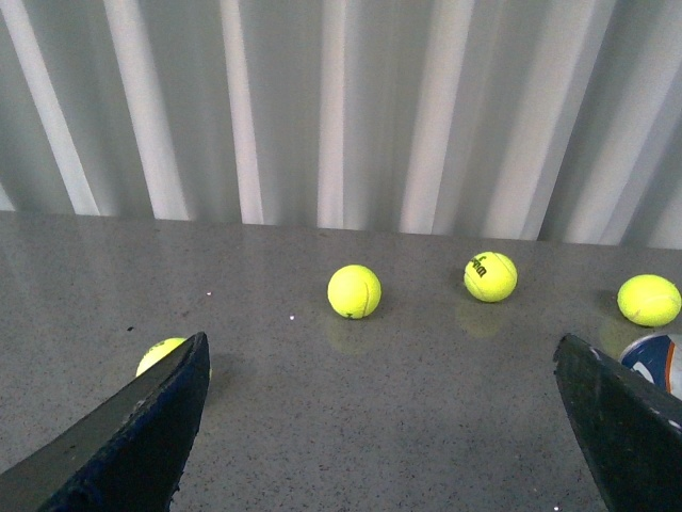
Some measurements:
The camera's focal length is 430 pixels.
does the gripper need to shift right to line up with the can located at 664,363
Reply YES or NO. YES
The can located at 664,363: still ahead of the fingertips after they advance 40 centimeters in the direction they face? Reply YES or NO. NO
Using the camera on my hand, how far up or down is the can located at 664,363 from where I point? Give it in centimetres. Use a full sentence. For the arm to point straight at the can located at 664,363, its up/down shift in the gripper's own frame is 16.4 centimeters down.
